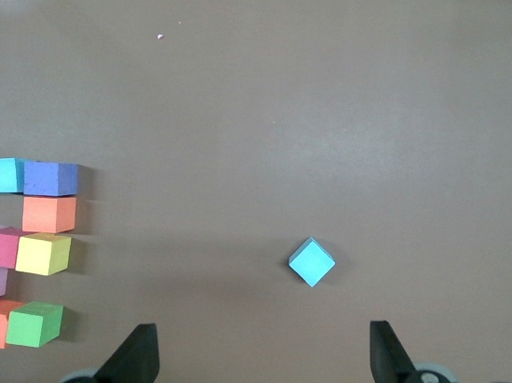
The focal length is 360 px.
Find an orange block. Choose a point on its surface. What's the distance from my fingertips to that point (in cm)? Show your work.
Where the fingertips would meet: at (265, 326), depth ≈ 16.4 cm
Orange block: at (47, 215), depth ≈ 63.9 cm
Forward = object depth - fingertip depth = 63.9 - 16.4 = 47.5 cm
Right of the fingertips ≈ -42.0 cm
Down from the fingertips ≈ -2.5 cm
Distance = sqrt(forward^2 + right^2 + down^2) = sqrt(47.5^2 + (-42.0)^2 + (-2.5)^2) = 63.5 cm
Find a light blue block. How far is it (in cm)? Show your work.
Location: (6, 171)
Edges: (7, 158), (7, 192)
Size in the image = 192 - 158 = 34 px
Physical size ≈ 6.1 cm
Distance = focal length * physical size / size in the image = 360 * 6.1 / 34 = 64.6 cm
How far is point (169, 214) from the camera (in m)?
0.696
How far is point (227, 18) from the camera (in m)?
0.681
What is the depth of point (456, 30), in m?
0.681
